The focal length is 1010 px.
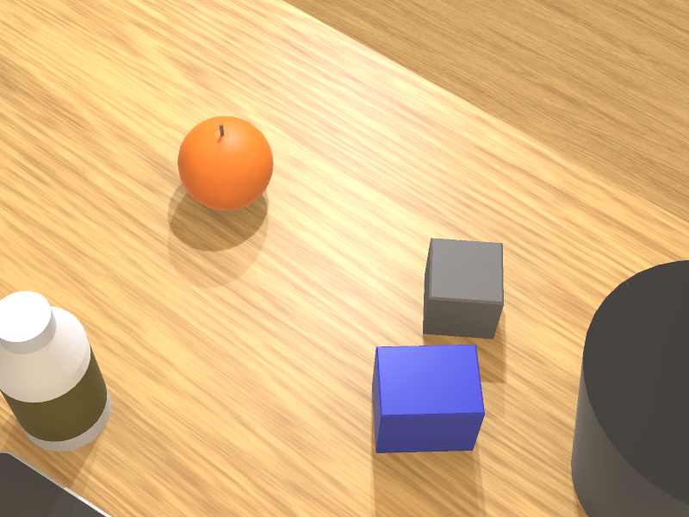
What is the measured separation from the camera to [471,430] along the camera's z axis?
57.1 centimetres

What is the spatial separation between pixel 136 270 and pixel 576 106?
1201 millimetres

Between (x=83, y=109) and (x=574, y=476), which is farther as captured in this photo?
(x=83, y=109)

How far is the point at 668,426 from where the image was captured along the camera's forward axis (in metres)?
0.472

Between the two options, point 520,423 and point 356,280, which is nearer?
point 520,423

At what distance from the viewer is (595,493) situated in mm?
536

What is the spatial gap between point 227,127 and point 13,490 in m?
0.258

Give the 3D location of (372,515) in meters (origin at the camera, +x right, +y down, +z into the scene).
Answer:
(0.016, 0.147, 0.573)

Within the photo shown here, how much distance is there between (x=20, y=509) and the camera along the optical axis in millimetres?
562

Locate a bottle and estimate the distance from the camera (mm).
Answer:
[50, 374], 524 mm

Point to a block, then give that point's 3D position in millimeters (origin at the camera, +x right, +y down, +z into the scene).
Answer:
(426, 398), at (46, 78, 557)

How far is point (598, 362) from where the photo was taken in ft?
1.606

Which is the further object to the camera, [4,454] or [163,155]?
[163,155]

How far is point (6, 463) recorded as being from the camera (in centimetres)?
57.7

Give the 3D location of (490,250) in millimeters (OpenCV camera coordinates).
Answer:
(90, -5, 622)

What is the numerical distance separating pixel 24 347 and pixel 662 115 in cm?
140.9

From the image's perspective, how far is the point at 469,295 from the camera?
1.981 feet

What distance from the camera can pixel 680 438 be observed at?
0.469m

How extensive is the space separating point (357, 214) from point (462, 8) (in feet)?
4.048
